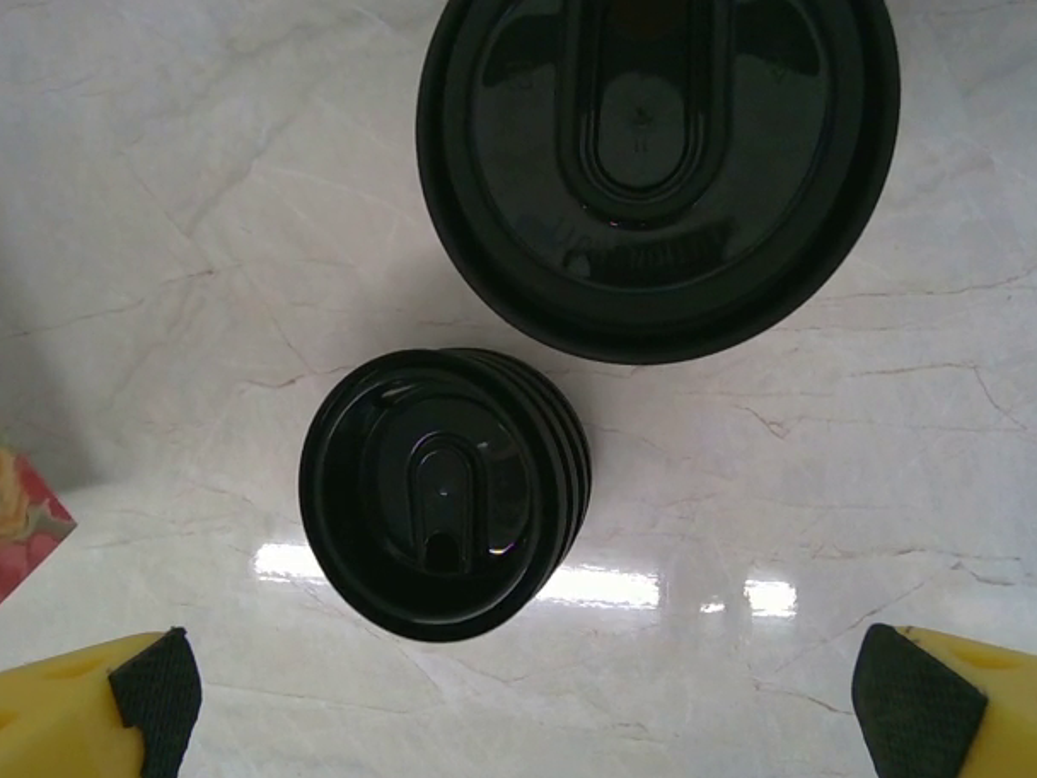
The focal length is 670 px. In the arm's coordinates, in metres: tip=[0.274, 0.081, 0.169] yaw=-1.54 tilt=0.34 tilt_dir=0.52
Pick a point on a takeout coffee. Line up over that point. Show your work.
Takeout coffee: pixel (660, 154)
Going straight down, the gripper lands at: (585, 457)
Offset right in the picture ~ 0.018 m
Offset up in the picture ~ 0.074 m
Picture right, in the arm's axes = (cos(yaw), sin(yaw)) = (cos(-1.54), sin(-1.54)) = (0.031, -1.000)
Picture up, in the arm's axes = (-sin(yaw), cos(yaw)) = (1.000, 0.031)
Move = offset right * picture right + offset up * picture up = 0.018 * (0.031, -1.000) + 0.074 * (1.000, 0.031) = (0.075, -0.016) m
New position = tip + move = (0.274, 0.081) + (0.075, -0.016) = (0.349, 0.065) m
Length of the move = sqrt(0.075**2 + (-0.016)**2) = 0.077 m
Already lined up (within 0.02 m)? 0.077 >= 0.02, so no
